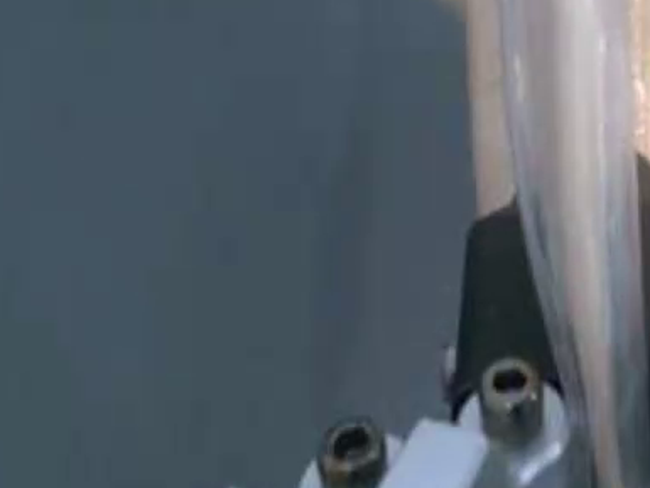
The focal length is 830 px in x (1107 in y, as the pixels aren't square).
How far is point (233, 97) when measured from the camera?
1.075 feet

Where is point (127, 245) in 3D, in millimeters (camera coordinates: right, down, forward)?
(-62, 0, 291)

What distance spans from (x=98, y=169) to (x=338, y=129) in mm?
94

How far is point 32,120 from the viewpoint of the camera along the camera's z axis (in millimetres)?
292

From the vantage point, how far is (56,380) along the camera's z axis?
26.9 cm

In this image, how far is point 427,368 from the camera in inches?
13.01

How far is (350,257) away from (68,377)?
4.10 inches

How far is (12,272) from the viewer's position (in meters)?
0.274

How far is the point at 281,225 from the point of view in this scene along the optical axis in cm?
31.9

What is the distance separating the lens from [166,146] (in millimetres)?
309

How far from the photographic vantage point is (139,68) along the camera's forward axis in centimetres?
31.4

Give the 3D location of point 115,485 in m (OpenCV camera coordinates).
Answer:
(-0.058, 0.052, 0.266)

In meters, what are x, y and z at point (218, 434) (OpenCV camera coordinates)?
(-0.031, 0.045, 0.284)

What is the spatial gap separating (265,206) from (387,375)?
6.6 centimetres

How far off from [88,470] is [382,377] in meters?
0.103

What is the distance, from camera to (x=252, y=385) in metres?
0.294

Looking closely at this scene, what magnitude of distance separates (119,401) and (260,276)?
0.190ft

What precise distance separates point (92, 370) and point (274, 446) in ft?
0.196
